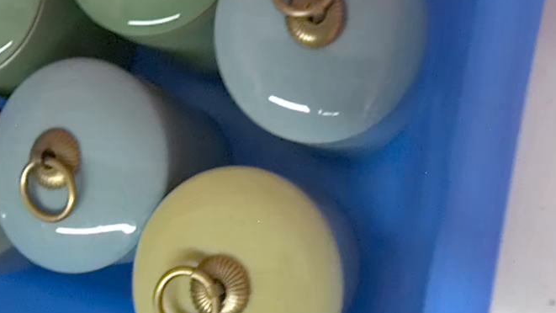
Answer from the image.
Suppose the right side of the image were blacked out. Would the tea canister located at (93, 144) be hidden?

no

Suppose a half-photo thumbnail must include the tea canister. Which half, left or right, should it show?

left

